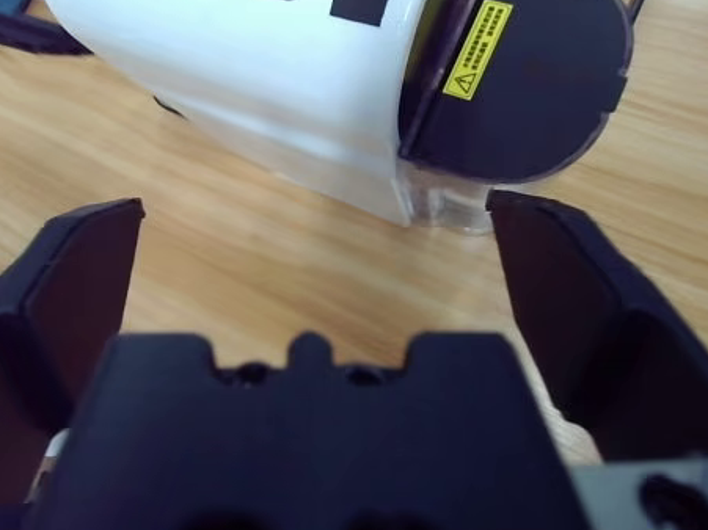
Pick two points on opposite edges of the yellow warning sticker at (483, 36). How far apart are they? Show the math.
True span ≈ 4.5 cm
Endpoints: (456, 96), (499, 2)
Span in the image = √((499 − 456)² + (96 − 2)²) = 103 px
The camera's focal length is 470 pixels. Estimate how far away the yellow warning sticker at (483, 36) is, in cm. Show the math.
Distance = focal length × true span / span in the image = 470 × 4.5 / 103 = 20.5 cm
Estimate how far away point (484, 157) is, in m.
0.190
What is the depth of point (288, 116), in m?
0.217
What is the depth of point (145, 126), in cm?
44.0
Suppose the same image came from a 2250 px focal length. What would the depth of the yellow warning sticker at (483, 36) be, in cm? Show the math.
Distance = focal length × true span / span in the image = 2250 × 4.5 / 103 = 98.3 cm
